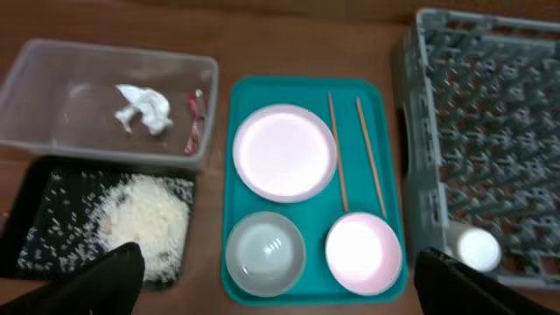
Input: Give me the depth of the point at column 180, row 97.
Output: 55.3 cm
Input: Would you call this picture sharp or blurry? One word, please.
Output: Blurry
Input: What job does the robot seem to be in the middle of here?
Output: Clearing up tableware after a meal
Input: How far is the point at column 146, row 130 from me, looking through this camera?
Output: 52.4 cm
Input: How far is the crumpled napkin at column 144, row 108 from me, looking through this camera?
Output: 49.9 cm
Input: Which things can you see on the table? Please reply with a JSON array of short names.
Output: ["clear bin", "crumpled white tissue", "red item", "black tray", "white grains", "teal tray", "pink plate", "grey bowl", "pink bowl", "two thin sticks", "grey rack", "white object in the rack"]
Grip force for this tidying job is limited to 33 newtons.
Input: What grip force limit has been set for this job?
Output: The grip force limit is 33 newtons.
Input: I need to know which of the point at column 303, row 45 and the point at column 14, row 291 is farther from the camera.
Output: The point at column 303, row 45
